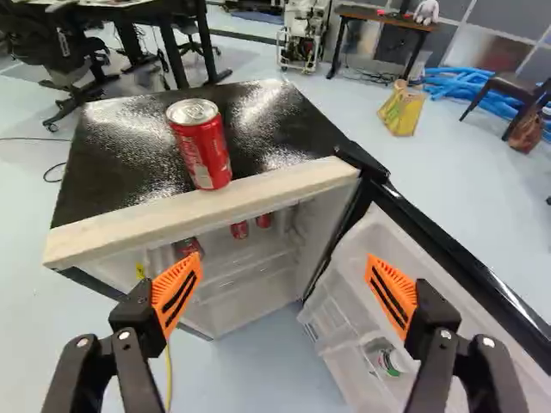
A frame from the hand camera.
<question>is pixel (431, 393) further away than 2 in from cam
Reply YES or NO.</question>
<answer>YES.</answer>
<question>Tell me how much more distant pixel (432, 203) is than the small fridge at (207, 200).</question>
<answer>44.9 in.</answer>
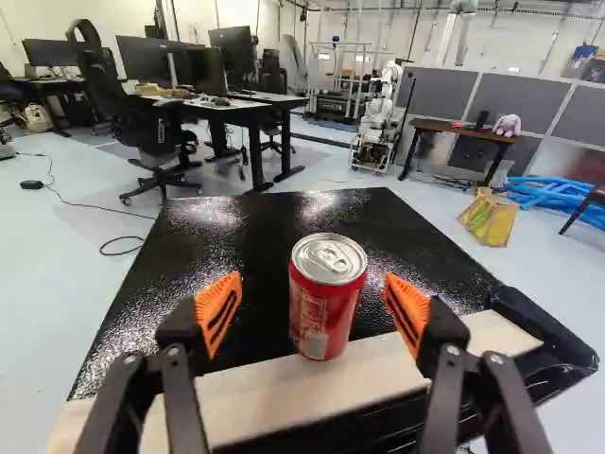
<question>is the red drink can at (326, 298) further away than 9 in from cam
Reply YES or NO.</question>
<answer>NO.</answer>
<question>Tell me how much more distant pixel (429, 212) is than pixel (160, 435).</question>
<answer>79.7 in.</answer>
